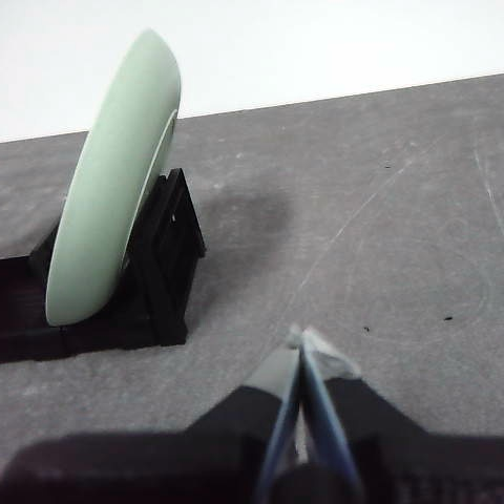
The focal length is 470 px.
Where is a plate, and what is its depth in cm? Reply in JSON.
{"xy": [127, 144], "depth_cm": 23.6}
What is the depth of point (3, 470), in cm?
25.1
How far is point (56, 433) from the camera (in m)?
0.268
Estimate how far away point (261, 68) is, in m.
0.697
